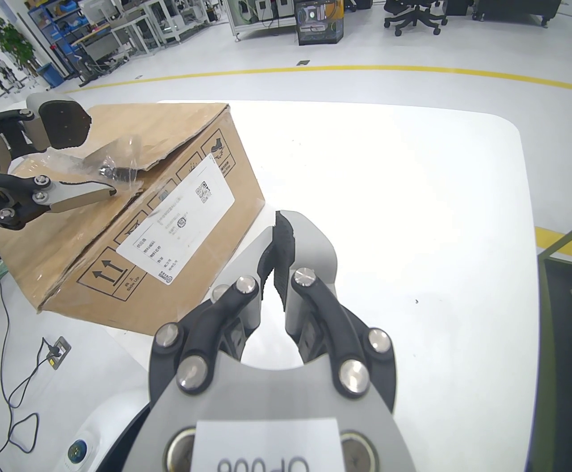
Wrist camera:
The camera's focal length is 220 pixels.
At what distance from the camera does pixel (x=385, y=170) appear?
About 34.4 cm.
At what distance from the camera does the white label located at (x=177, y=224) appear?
About 22.2 cm.
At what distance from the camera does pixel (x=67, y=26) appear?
About 372.0 cm.
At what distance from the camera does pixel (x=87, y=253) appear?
About 15.7 cm.
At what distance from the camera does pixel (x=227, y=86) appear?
About 217.0 cm.
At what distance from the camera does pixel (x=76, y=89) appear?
About 368.3 cm.
